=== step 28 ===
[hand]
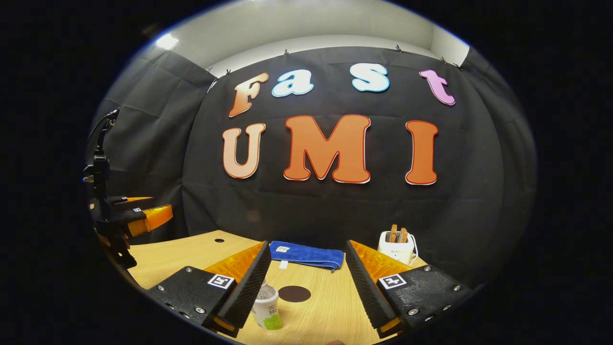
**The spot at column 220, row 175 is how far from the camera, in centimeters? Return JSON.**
{"answer_cm": 77.1}

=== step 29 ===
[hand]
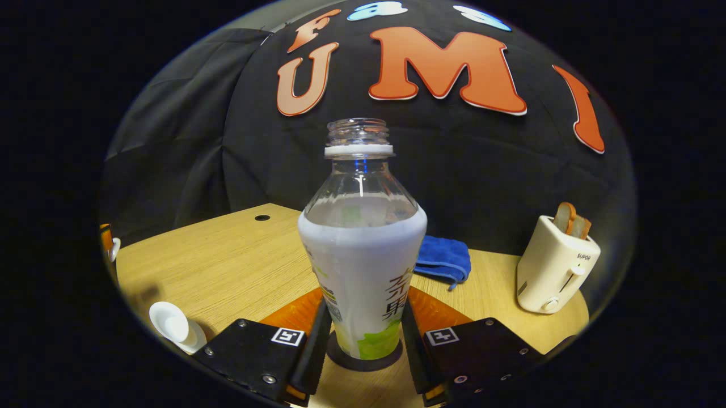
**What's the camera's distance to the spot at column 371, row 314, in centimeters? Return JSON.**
{"answer_cm": 8.3}

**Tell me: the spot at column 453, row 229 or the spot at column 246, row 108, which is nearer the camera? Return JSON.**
{"answer": "spot at column 453, row 229"}

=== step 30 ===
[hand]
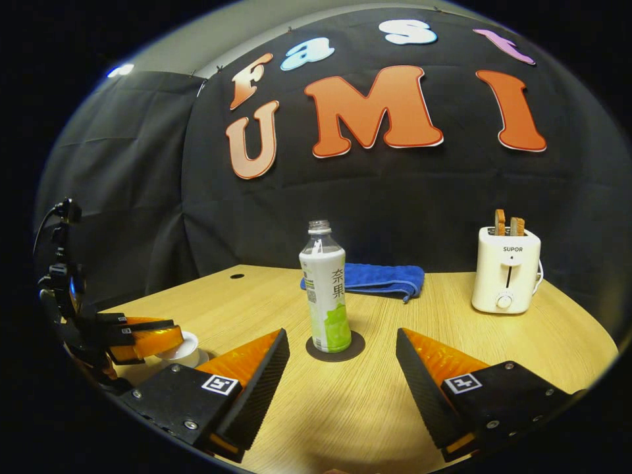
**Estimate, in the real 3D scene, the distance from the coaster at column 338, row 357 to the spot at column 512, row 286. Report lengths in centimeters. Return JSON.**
{"answer_cm": 30.3}

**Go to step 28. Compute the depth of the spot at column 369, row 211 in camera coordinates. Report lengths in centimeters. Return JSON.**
{"answer_cm": 54.8}

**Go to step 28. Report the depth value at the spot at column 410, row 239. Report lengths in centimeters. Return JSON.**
{"answer_cm": 38.8}

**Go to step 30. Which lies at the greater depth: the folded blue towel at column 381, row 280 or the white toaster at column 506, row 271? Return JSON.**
{"answer": "folded blue towel"}

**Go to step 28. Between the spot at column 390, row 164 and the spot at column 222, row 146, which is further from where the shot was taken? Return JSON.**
{"answer": "spot at column 222, row 146"}

